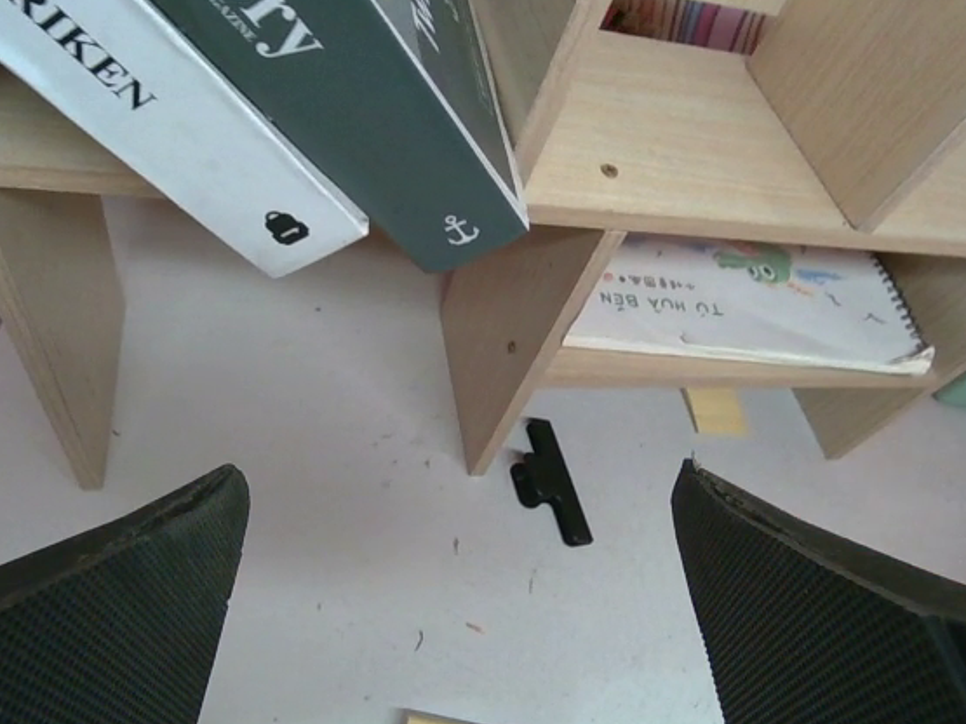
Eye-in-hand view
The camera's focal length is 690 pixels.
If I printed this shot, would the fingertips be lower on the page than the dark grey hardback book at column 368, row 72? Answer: Yes.
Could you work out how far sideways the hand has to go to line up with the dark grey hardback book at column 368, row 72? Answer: 2.3 centimetres to the left.
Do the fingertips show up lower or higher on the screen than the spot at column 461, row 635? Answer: Higher.
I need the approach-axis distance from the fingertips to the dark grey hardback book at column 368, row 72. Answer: Approximately 8.9 centimetres.
